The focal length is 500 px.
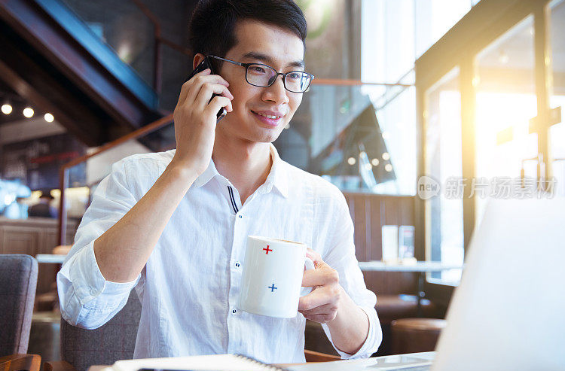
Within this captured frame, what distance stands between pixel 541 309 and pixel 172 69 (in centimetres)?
706

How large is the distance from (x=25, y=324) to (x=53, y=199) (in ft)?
19.4

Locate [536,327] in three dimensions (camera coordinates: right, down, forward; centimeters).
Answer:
(28, 15, 54)

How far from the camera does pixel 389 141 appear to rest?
184 inches

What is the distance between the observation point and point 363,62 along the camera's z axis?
631 cm

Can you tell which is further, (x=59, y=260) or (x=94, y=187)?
(x=94, y=187)

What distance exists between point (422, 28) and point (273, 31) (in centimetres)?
440

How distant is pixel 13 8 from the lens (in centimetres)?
546

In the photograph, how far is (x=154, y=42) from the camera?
6.87 metres

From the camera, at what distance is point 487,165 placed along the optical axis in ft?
13.0

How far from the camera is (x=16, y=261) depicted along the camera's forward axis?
4.70 feet

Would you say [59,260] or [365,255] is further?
[365,255]

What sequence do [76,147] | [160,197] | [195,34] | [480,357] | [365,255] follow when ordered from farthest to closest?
[76,147], [365,255], [195,34], [160,197], [480,357]

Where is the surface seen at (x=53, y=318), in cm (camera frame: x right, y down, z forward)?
(-208, 122, 458)

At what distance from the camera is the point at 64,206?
4.94 metres

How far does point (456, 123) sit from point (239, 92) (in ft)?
11.9

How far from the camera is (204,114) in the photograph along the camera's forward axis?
1002mm

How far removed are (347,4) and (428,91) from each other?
247 cm

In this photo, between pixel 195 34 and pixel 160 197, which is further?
pixel 195 34

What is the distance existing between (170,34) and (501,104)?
713 cm

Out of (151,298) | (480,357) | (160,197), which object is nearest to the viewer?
(480,357)

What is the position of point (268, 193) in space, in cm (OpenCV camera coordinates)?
(-3, 2, 126)

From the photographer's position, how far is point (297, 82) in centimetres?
118
